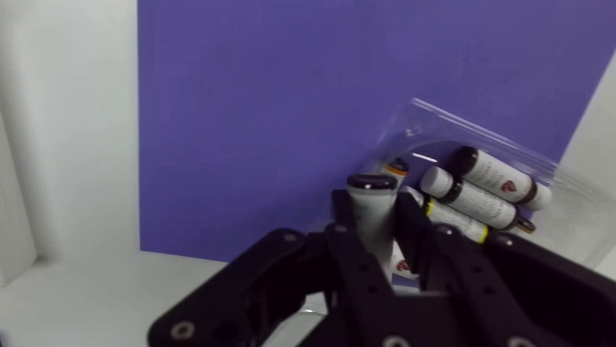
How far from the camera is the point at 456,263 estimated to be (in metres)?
0.101

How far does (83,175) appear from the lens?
0.285m

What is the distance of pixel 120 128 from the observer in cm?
26.8

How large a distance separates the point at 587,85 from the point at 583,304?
0.228 meters

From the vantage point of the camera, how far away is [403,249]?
161 millimetres

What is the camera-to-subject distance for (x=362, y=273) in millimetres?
95

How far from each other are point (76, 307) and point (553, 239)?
0.450m

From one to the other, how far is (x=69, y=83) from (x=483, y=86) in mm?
299

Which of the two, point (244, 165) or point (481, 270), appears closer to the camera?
point (481, 270)

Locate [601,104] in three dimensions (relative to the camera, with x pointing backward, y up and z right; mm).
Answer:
(-264, 52, 218)

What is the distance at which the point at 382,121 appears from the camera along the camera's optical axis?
267 mm

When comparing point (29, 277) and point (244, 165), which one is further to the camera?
point (29, 277)

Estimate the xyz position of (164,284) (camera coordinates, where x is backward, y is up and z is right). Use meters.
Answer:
(-0.333, -0.103, -0.137)

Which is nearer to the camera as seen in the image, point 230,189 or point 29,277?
point 230,189

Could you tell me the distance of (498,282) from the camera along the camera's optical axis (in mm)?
93

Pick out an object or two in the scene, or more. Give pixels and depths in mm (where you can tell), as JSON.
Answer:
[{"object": "bottle", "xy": [373, 217], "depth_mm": 162}, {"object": "clear plastic tray", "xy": [479, 131]}]

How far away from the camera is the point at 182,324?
8.2 cm

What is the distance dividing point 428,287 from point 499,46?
7.67 inches
